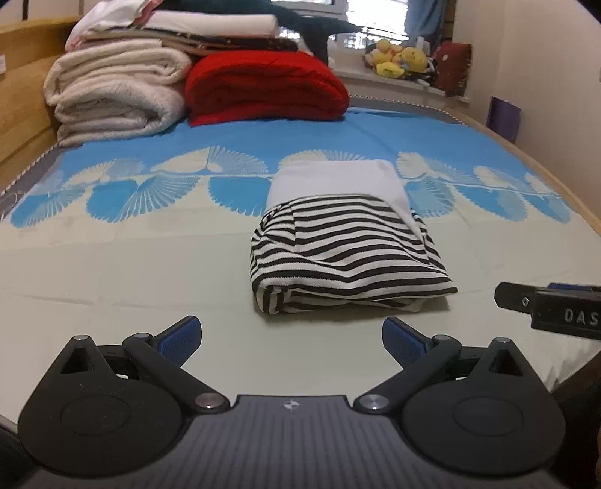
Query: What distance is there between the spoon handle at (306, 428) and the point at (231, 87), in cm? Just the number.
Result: Not visible.
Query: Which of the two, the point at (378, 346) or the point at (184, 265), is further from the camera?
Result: point at (184, 265)
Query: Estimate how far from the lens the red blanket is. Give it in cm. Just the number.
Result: 81.3
